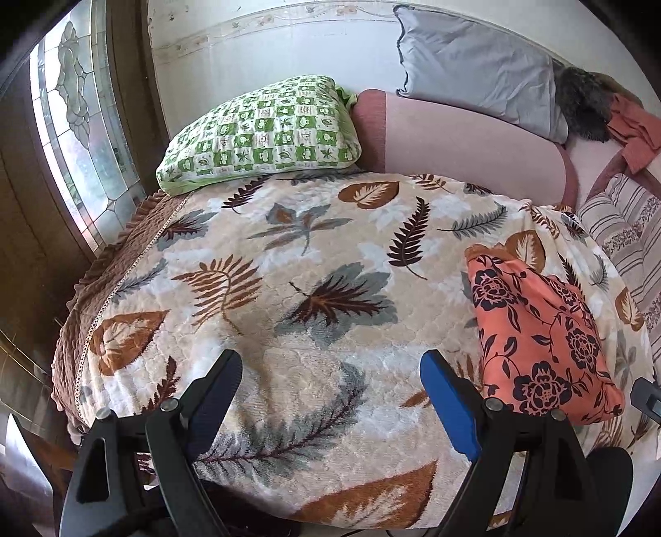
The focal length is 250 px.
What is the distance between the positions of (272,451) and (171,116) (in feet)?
4.37

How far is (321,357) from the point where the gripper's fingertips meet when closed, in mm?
147

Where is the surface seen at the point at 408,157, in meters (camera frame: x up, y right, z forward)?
(0.343, 0.215, 0.600)

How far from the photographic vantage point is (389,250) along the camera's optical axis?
0.40 m

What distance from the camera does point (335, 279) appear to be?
35.9 cm

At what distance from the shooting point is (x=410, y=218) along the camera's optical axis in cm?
46.4

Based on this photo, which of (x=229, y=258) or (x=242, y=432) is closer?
(x=242, y=432)

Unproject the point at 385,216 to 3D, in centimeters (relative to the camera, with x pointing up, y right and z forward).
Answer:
(13.0, 10.9, 46.9)

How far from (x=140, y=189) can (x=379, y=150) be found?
0.95 m

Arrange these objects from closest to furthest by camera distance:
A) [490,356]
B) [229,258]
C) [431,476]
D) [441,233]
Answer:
[431,476], [490,356], [229,258], [441,233]

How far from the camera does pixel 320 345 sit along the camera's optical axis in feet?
0.93

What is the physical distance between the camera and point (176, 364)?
0.850ft

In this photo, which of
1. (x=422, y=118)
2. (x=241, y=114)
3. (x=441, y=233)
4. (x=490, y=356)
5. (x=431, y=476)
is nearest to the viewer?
(x=431, y=476)

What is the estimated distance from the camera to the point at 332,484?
18.7cm

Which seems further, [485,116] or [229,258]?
[485,116]

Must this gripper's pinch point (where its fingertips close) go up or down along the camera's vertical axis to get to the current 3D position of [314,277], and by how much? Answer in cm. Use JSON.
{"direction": "up", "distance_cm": 4.4}

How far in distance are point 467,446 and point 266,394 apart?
0.715ft

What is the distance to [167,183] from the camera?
19.89 inches

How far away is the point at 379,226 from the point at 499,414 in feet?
1.35

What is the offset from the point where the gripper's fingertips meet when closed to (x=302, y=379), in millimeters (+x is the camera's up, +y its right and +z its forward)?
(-66, -28, 124)

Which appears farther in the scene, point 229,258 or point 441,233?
point 441,233

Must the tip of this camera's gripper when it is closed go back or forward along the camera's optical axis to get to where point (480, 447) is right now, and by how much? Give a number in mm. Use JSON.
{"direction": "back", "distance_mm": 77}

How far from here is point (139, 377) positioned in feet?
0.80

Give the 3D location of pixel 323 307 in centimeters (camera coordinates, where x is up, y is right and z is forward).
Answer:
(-3.0, -0.8, 32.5)

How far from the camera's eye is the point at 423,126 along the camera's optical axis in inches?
21.91

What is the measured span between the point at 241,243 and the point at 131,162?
820 millimetres

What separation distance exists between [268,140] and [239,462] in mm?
583
